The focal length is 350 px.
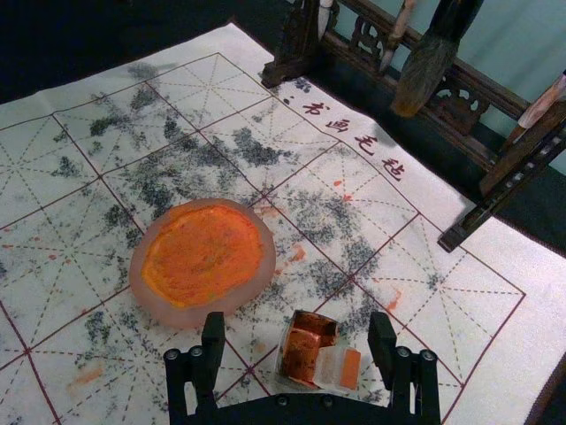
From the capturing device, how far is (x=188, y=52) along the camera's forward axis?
413 millimetres

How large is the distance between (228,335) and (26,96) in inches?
12.35

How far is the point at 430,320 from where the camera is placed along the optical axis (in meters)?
0.252

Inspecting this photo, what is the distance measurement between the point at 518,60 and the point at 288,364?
36.1cm

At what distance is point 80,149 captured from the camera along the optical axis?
0.313 meters

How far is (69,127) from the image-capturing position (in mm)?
326

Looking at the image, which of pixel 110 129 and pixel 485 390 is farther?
pixel 110 129

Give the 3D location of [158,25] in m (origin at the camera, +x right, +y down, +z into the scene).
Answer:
(-0.156, -0.239, 0.440)

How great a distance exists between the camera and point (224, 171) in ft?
1.034

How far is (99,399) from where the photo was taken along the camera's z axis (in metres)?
0.207

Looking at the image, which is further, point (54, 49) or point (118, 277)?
point (54, 49)

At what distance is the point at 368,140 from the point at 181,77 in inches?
8.50

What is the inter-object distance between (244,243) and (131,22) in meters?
0.358

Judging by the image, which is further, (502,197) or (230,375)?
(502,197)

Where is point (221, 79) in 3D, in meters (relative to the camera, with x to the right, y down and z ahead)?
(-0.067, -0.150, 0.390)

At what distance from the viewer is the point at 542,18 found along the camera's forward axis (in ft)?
1.027

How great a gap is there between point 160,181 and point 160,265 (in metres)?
0.089

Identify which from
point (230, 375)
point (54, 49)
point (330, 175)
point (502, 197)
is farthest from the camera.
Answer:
point (54, 49)

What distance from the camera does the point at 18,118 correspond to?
0.325 m

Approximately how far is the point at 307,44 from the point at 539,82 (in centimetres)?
23.3

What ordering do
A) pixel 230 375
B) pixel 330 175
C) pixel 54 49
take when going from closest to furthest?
pixel 230 375, pixel 330 175, pixel 54 49

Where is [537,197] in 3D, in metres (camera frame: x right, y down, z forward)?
(0.245, -0.014, 0.330)

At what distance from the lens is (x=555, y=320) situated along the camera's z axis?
261 millimetres
